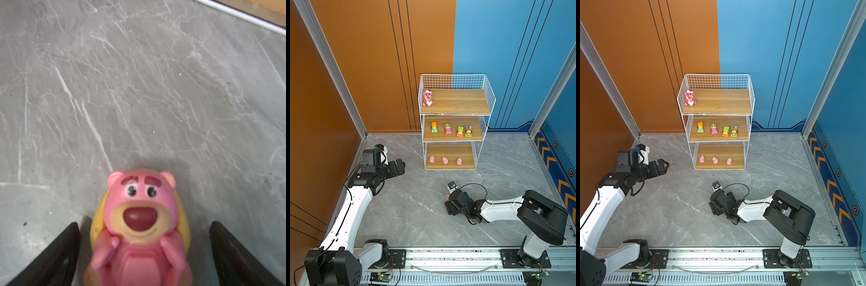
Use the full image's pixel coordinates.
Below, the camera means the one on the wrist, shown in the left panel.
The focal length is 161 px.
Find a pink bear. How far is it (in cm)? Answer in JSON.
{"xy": [139, 223], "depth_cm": 7.4}
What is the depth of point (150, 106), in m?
0.124
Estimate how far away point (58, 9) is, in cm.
15.1
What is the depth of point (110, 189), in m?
0.090
